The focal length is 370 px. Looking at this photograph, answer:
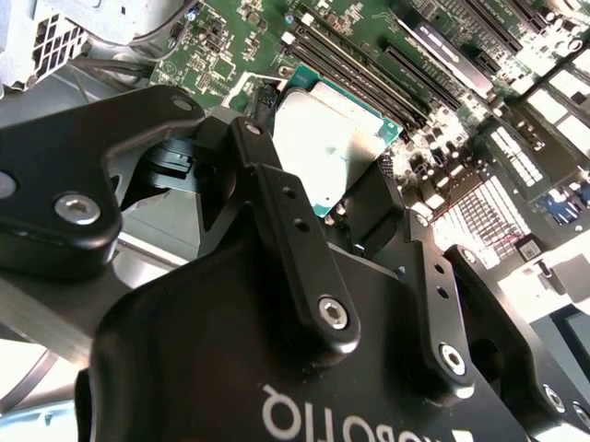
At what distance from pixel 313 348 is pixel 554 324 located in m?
1.93

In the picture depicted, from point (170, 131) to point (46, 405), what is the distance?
1.198ft

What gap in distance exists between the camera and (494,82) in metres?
0.32

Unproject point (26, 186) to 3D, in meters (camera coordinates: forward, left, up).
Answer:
(0.064, 0.047, 0.006)

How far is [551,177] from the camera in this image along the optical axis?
266 mm

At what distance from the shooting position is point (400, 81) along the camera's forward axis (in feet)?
1.06

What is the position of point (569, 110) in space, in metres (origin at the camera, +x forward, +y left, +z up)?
(0.284, -0.217, 0.086)

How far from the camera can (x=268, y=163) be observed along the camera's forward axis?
106 millimetres

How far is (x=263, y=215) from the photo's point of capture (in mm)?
86

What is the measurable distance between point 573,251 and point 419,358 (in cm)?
23.7

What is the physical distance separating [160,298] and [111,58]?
34.8 cm

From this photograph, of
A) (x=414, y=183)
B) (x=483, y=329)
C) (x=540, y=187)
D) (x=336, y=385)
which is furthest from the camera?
(x=414, y=183)

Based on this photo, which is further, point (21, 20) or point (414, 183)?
point (414, 183)

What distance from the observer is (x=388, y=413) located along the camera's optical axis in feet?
0.22

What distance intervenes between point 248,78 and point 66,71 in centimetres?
16.3

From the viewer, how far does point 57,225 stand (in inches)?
2.43

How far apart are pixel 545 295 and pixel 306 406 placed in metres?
0.61

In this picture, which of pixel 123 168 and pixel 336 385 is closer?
pixel 336 385

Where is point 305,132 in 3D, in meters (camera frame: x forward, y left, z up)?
(0.147, -0.005, 0.035)

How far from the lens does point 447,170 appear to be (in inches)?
14.63

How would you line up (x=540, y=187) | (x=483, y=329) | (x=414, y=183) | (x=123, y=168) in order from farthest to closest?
(x=414, y=183)
(x=540, y=187)
(x=483, y=329)
(x=123, y=168)

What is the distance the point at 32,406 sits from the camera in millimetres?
334
